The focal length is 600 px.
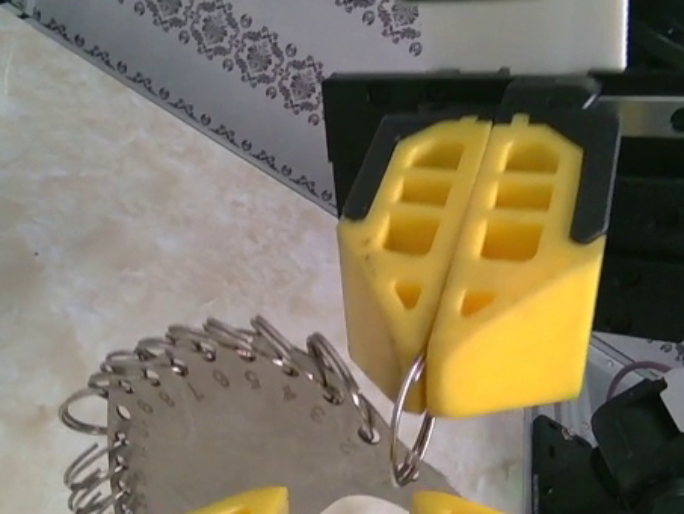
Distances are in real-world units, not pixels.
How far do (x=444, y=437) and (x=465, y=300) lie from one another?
44.1cm

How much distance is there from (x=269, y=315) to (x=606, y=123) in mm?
417

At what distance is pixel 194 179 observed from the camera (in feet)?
1.978

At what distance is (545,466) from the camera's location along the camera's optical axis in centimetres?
52.6

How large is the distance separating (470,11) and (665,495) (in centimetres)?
40.4

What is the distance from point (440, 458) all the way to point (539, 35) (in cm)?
41.0

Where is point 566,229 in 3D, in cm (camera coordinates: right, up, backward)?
(4.0, 0.5, -10.6)

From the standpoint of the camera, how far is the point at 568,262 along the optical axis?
101 millimetres

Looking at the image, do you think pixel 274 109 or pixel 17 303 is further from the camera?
pixel 274 109

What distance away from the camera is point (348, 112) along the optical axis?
0.167m

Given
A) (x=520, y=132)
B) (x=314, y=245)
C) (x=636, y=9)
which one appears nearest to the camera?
(x=520, y=132)

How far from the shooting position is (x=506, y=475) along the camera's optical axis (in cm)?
51.3

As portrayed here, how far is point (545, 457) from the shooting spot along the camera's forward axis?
534mm

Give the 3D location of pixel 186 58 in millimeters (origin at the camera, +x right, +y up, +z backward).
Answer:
(-187, 237, -731)

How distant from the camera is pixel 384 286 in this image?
0.107 m

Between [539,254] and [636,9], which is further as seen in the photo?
[636,9]

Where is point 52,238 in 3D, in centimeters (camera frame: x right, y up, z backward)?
(-22.4, 1.4, -46.0)

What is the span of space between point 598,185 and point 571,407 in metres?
0.588

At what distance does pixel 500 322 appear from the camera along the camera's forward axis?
0.318ft

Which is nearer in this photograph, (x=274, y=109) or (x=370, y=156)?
(x=370, y=156)

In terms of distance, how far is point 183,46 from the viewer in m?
0.725

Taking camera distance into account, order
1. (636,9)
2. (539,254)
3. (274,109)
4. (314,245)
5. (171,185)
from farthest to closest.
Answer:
(274,109), (314,245), (171,185), (636,9), (539,254)

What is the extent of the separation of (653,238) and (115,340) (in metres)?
0.367
